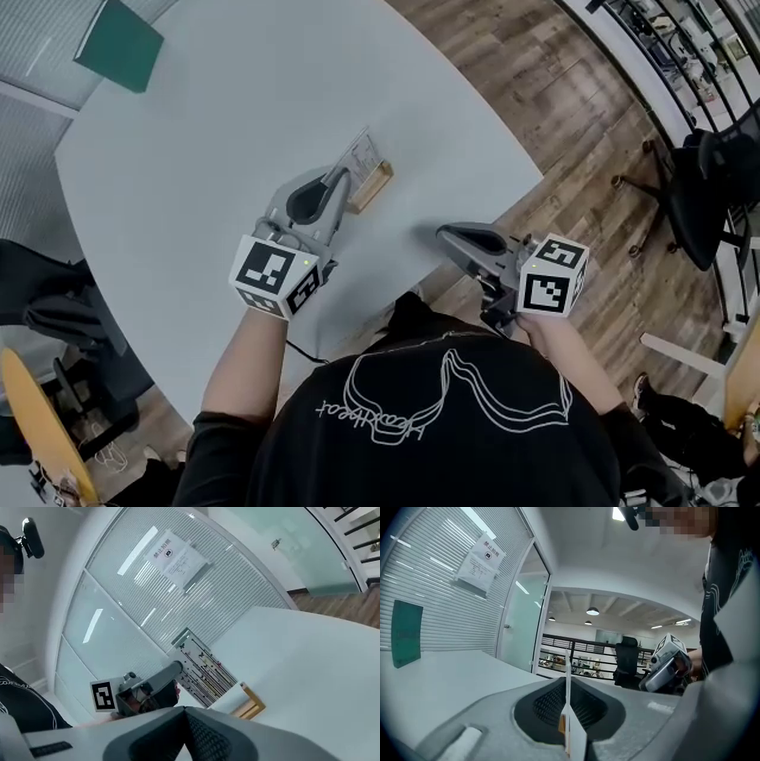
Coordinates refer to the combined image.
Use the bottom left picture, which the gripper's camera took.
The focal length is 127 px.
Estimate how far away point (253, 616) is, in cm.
70.8
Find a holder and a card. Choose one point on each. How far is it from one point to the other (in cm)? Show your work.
Holder: pixel (252, 702), depth: about 23.3 cm
Card: pixel (204, 667), depth: about 24.7 cm
Offset across the image: about 12.4 cm
Depth offset = 24.7 - 23.3 = 1.4 cm
Total distance = sqrt(offset across the image^2 + depth offset^2) = sqrt(12.4^2 + 1.4^2) = 12.5 cm
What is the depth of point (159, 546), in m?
0.916
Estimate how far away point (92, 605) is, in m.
1.226
